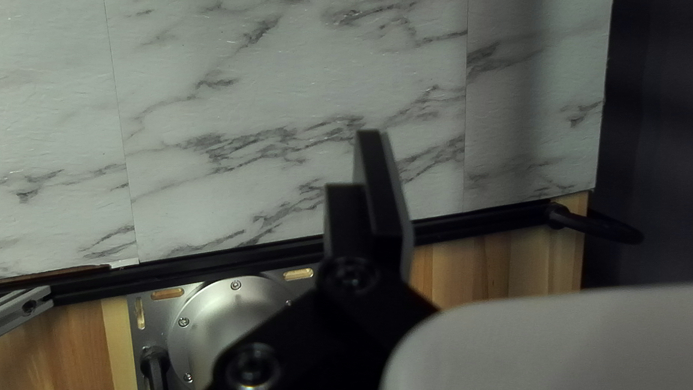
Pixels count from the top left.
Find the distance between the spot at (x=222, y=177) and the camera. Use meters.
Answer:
0.543m
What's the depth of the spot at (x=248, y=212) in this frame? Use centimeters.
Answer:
56.2cm
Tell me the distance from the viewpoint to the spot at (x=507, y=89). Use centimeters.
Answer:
61.9cm
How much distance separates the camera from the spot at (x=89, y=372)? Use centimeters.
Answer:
55.8cm
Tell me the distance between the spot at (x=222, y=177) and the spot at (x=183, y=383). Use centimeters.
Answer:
19.4cm
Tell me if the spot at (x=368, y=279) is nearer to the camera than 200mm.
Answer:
yes
